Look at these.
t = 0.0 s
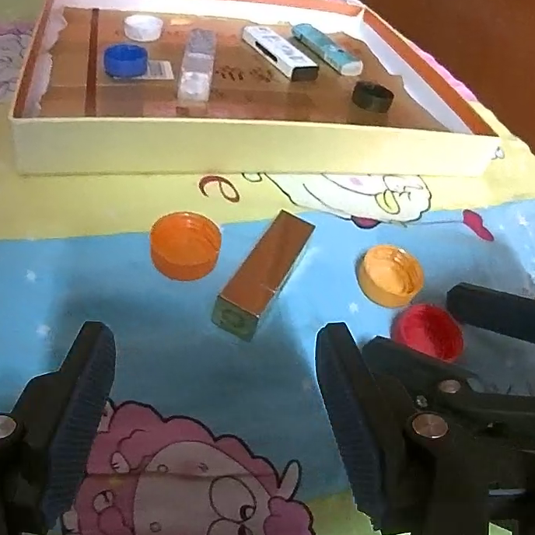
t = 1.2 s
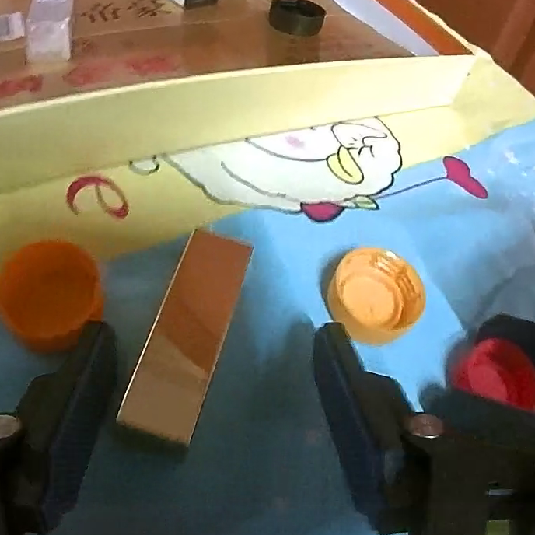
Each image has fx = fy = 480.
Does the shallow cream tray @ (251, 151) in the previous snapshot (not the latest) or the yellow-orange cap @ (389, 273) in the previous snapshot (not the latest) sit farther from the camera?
the shallow cream tray
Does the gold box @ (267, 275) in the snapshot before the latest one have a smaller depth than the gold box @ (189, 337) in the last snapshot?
no
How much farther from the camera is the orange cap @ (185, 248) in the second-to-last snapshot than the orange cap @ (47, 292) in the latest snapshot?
3.0 in
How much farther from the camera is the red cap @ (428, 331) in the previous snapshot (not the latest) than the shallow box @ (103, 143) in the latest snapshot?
1.3 in
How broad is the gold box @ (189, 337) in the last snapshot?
0.7 in
